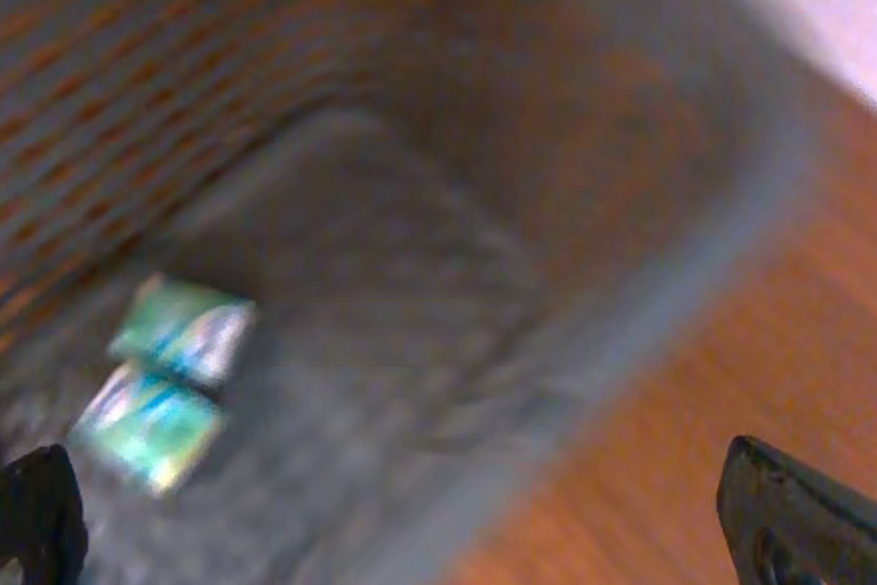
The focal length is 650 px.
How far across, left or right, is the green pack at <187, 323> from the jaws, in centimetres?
14.4 centimetres to the left
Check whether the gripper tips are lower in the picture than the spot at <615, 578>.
no
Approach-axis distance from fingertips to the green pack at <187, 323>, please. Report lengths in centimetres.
about 29.2 centimetres
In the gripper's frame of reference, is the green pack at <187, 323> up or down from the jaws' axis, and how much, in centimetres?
16.1 centimetres down
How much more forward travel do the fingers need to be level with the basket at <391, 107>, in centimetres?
about 42.3 centimetres
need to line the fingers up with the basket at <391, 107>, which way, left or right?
left
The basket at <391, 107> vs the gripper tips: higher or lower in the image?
higher
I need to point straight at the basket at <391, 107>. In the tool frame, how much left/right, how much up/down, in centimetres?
1.1 centimetres to the left and 5.0 centimetres down
